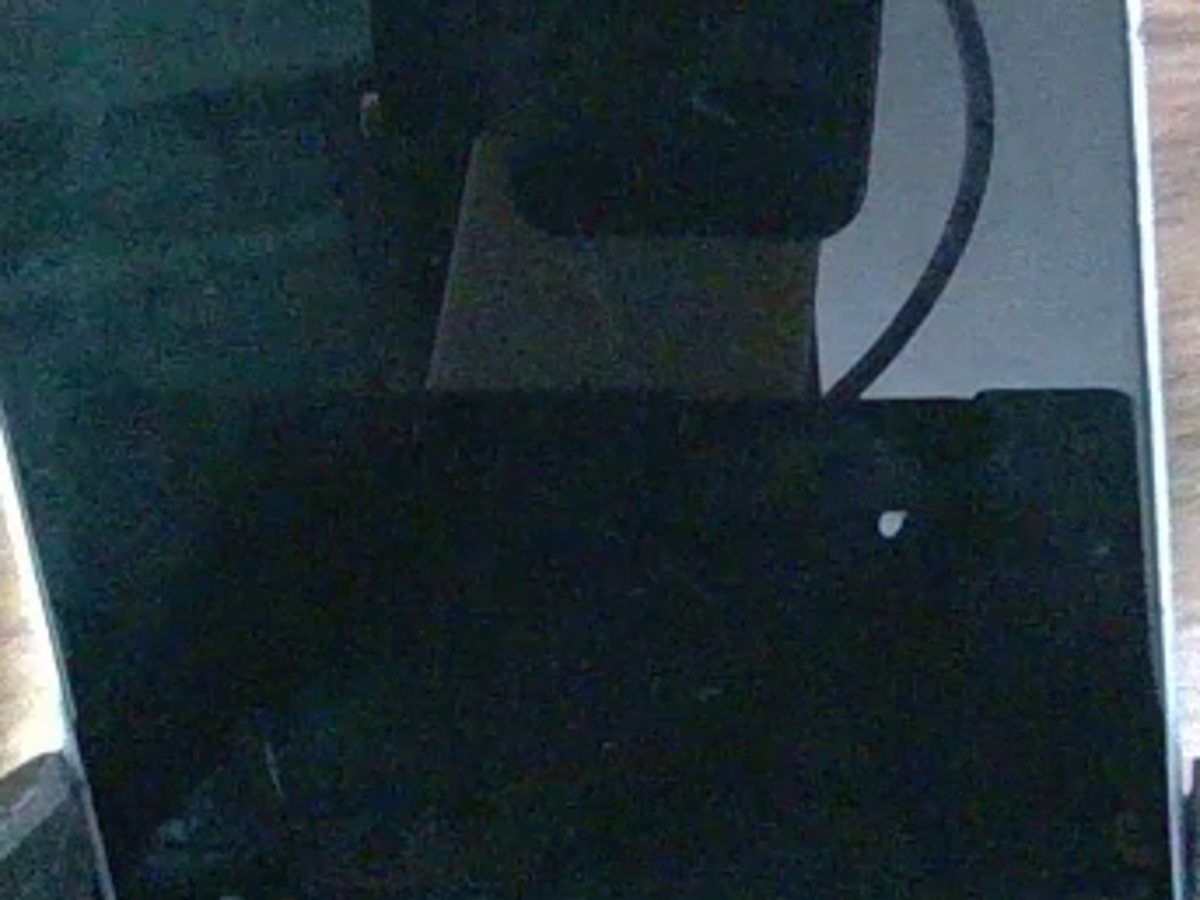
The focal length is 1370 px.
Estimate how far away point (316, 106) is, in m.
0.08
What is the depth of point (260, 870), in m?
0.09
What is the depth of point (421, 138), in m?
0.08
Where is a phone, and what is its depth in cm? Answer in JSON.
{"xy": [561, 306], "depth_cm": 8.1}
